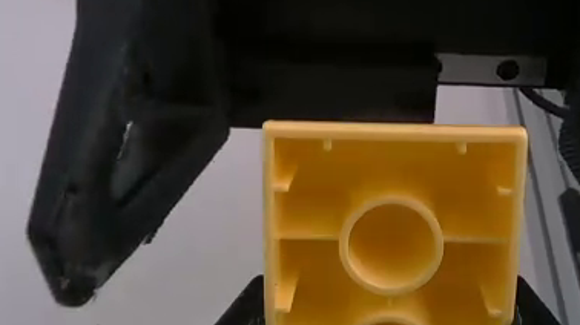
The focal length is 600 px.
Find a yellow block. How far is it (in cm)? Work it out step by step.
Pixel: (393, 221)
Edges: (266, 288), (514, 288)
Apparent span = 514 - 266 = 248 px
Real span ~ 3.2 cm
Depth = focal length * real span / apparent span = 600 * 3.2 / 248 = 7.7 cm
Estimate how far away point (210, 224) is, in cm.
36.2
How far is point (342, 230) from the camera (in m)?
0.075
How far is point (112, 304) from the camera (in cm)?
29.4
